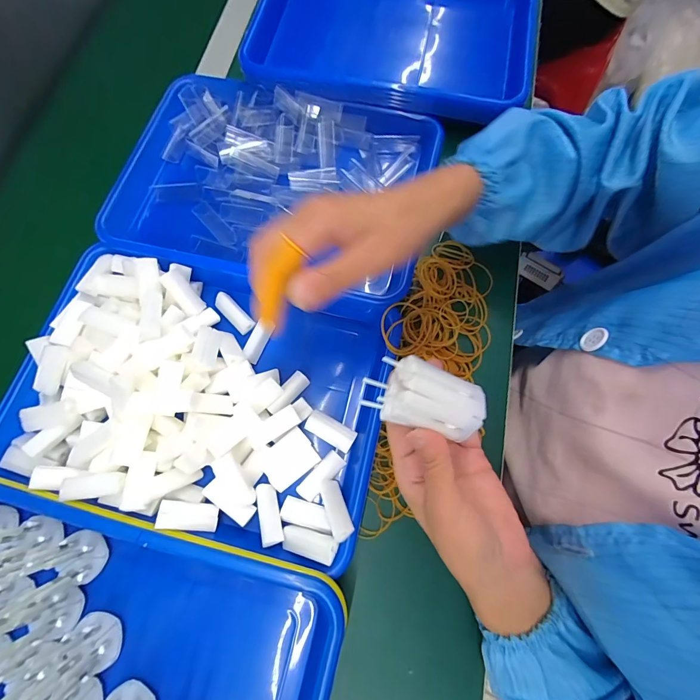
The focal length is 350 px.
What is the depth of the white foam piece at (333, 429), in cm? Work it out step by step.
Edges: (307, 417), (352, 444)
True span ≈ 4.7 cm
Span in pixels = √((352 - 307)² + (444 - 417)²) = 52 px
Distance from the camera = focal length × true span / span in pixels = 350 × 4.7 / 52 = 31.6 cm
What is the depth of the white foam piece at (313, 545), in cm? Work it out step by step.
Edges: (283, 532), (336, 552)
True span ≈ 4.5 cm
Span in pixels = √((336 - 283)² + (552 - 532)²) = 57 px
Distance from the camera = focal length × true span / span in pixels = 350 × 4.5 / 57 = 27.6 cm
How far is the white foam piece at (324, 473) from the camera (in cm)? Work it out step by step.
Edges: (340, 456), (302, 498)
True span ≈ 4.9 cm
Span in pixels = √((340 - 302)² + (498 - 456)²) = 57 px
Distance from the camera = focal length × true span / span in pixels = 350 × 4.9 / 57 = 30.1 cm
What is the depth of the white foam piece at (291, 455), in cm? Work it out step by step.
Edges: (267, 478), (311, 443)
True span ≈ 5.0 cm
Span in pixels = √((311 - 267)² + (478 - 443)²) = 56 px
Distance from the camera = focal length × true span / span in pixels = 350 × 5.0 / 56 = 31.2 cm
